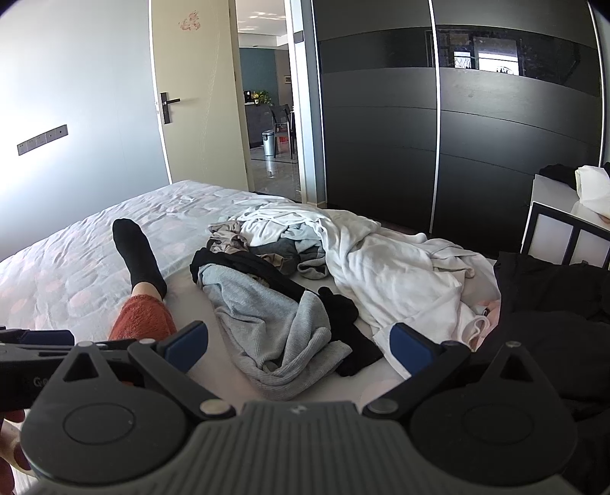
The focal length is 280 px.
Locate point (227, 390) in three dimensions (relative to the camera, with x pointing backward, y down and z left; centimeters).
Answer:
(-36.9, 19.1, 10.6)

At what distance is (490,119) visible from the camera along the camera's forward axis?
1.074m

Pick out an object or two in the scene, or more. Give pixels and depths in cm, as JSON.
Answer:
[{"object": "dark wardrobe", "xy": [419, 133], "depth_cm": 141.7}, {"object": "grey garment", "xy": [267, 316], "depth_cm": 46.5}, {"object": "white garment", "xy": [389, 267], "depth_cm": 53.7}]

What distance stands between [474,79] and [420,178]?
0.689 m

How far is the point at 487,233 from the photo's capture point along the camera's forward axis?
1.362 meters

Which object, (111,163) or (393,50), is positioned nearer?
(393,50)

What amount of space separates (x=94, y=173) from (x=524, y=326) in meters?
2.448

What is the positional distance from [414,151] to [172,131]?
1.799m

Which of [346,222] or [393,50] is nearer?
[346,222]

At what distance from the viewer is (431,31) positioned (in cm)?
105.0

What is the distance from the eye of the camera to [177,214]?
1003mm

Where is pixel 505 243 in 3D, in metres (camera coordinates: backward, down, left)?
(-1.292, -0.074, -1.135)

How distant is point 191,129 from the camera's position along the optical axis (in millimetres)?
2087

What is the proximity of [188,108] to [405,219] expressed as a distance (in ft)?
6.207

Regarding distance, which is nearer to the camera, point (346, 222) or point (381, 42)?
point (346, 222)

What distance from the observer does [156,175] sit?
2052mm

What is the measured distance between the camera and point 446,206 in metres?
1.495

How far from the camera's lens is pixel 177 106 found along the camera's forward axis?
191.8cm
